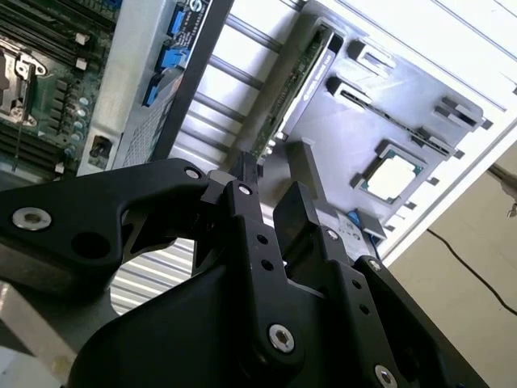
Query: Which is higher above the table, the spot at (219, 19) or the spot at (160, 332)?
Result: the spot at (160, 332)
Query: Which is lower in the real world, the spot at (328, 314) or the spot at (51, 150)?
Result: the spot at (51, 150)
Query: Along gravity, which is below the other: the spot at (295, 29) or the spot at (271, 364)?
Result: the spot at (295, 29)
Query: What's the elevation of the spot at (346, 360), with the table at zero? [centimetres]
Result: about 28.7 cm
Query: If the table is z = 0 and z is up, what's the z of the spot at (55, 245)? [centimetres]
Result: about 28.4 cm
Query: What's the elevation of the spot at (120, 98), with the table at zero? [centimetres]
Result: about 17.3 cm
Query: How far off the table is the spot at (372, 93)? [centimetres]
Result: about 0.0 cm
